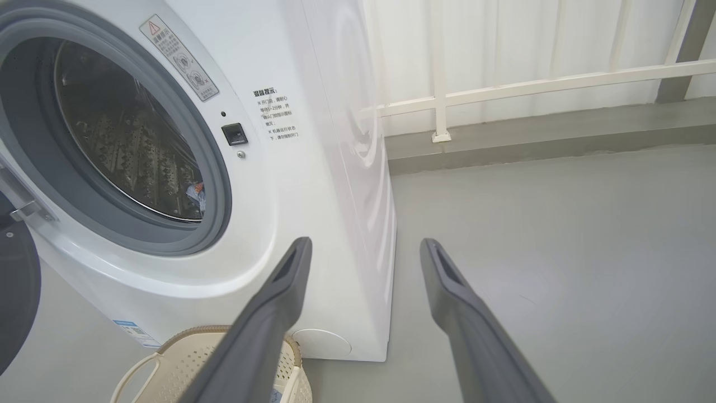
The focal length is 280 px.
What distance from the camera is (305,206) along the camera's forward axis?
29.8 centimetres

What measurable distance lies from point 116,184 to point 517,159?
1074mm

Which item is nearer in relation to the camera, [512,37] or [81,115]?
[81,115]

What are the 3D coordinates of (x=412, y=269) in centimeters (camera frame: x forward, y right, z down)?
(65.0, 13.6, 16.4)

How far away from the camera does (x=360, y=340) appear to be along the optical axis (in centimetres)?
43.3

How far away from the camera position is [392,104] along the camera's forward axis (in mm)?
971

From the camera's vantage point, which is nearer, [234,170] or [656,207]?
[234,170]

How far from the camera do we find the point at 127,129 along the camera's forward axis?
549mm

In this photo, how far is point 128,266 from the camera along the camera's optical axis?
45.1 cm

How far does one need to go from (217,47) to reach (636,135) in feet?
3.822

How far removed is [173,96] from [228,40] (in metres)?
0.098

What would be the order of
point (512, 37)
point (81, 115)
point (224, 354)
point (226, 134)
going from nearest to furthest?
point (224, 354)
point (226, 134)
point (81, 115)
point (512, 37)

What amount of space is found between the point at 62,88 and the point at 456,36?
97.5 centimetres

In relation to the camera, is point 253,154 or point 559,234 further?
point 559,234

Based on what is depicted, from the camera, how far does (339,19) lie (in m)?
0.328

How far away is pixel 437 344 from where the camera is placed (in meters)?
0.493

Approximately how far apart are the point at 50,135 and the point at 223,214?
295mm

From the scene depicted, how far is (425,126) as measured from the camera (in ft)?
3.421

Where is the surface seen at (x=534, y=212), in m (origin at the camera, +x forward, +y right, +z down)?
(0.719, 0.479, 0.031)

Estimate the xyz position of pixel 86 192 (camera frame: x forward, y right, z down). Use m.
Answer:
(0.412, -0.421, -0.013)

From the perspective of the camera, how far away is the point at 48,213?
0.404 metres

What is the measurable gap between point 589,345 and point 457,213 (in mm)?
417

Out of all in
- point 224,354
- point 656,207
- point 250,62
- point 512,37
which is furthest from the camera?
point 512,37
